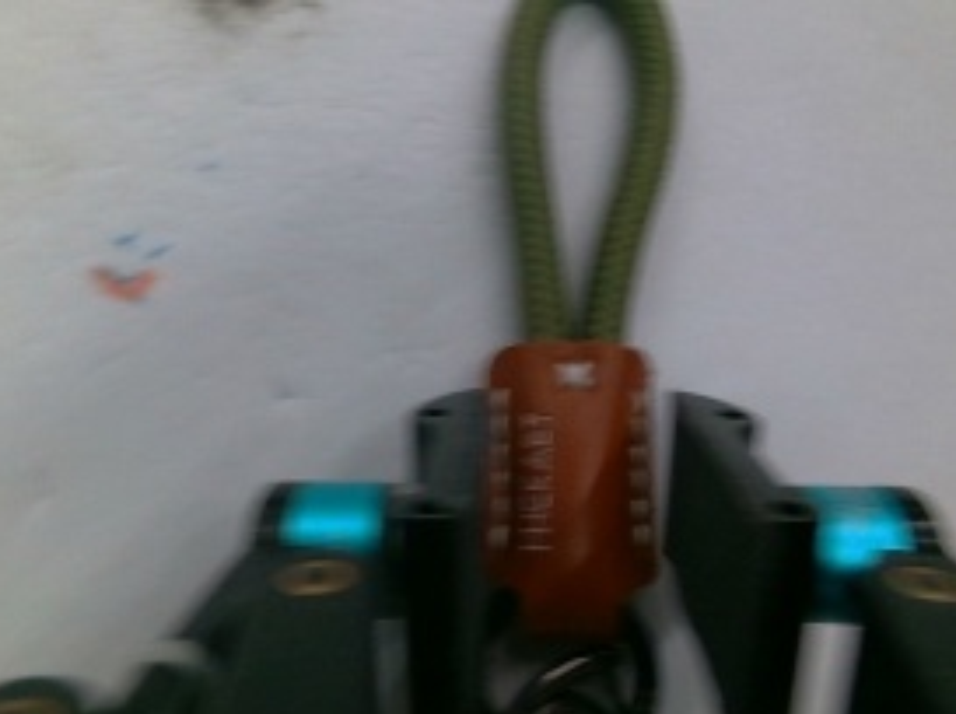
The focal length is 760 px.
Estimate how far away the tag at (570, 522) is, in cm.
9.1
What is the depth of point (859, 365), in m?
0.12
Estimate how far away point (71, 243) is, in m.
0.11
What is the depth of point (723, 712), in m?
0.08
